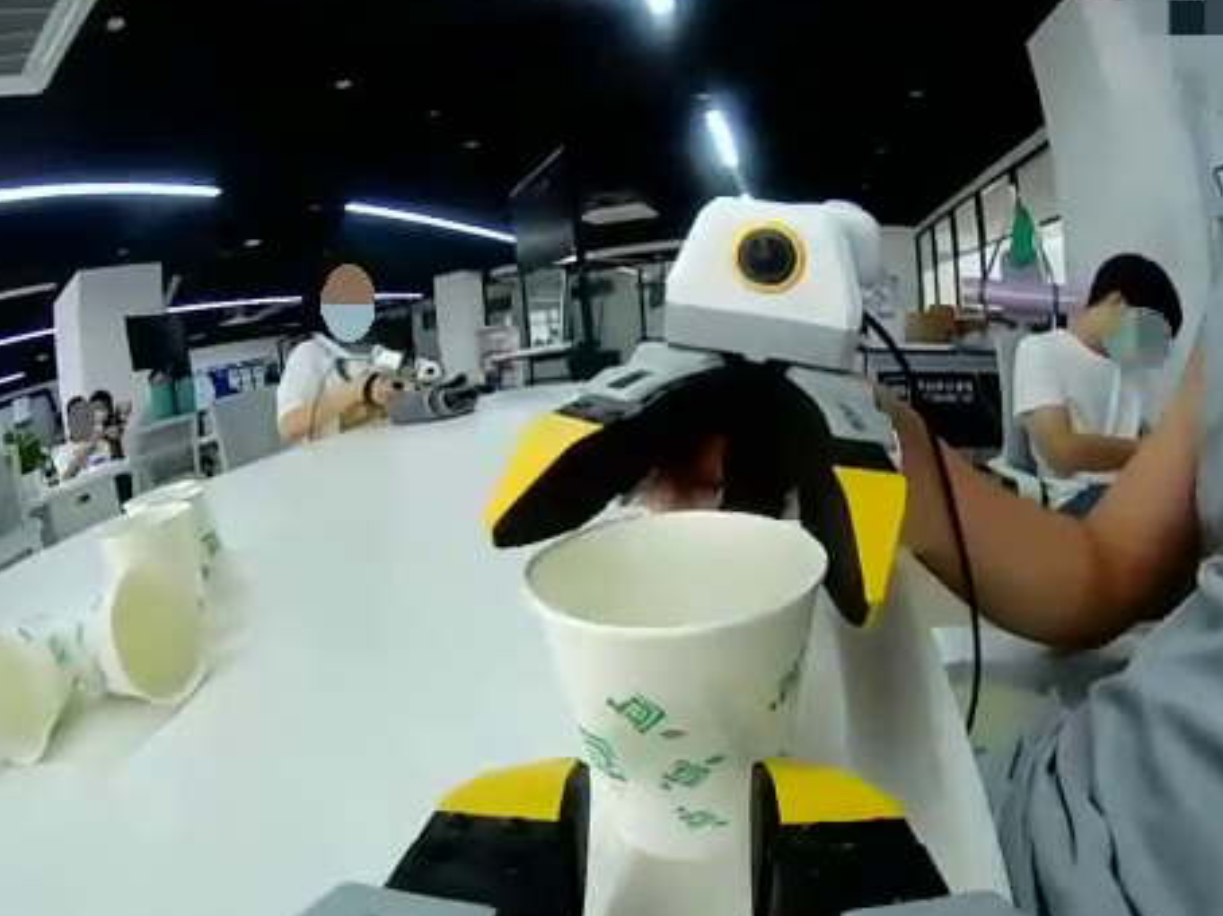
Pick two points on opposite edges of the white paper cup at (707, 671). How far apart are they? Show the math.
Real span ~ 5.9 cm
Edges: (574, 717), (809, 637)
Span in the image = sqrt((809 - 574)**2 + (717 - 637)**2) = 248 px
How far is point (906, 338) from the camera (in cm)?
327.7
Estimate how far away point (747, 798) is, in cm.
13.6
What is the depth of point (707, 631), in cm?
11.2
